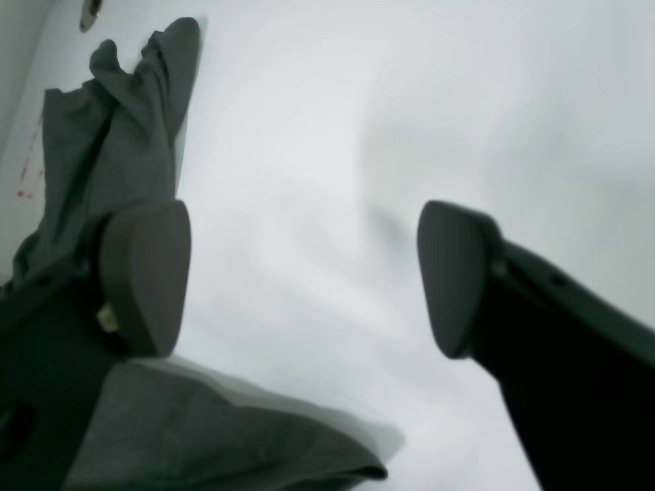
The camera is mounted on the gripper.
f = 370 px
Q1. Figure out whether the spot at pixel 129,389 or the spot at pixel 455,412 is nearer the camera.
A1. The spot at pixel 455,412 is in front.

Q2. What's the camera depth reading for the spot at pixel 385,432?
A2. Somewhere near 200 millimetres.

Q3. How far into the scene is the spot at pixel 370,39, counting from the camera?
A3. 255 millimetres.

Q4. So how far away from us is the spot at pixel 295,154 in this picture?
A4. Maybe 272 millimetres.

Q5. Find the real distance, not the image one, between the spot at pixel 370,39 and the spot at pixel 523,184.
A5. I get 144 millimetres.

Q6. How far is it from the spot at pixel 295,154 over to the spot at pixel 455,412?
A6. I'd say 191 millimetres.

